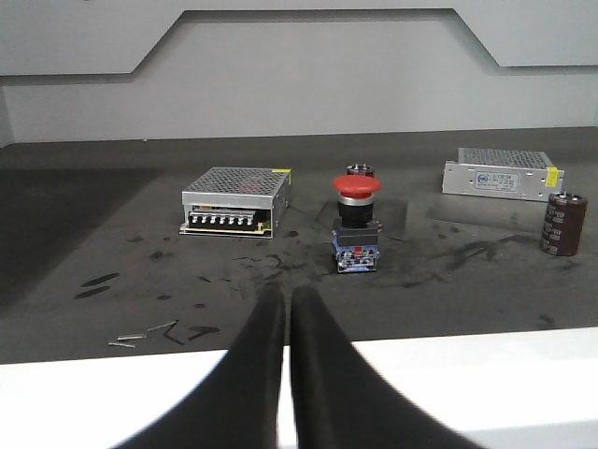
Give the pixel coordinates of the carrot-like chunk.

not visible

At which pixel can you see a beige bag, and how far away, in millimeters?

not in frame

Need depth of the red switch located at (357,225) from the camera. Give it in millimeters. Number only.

380

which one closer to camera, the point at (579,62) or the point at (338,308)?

point at (338,308)

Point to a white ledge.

(486,375)

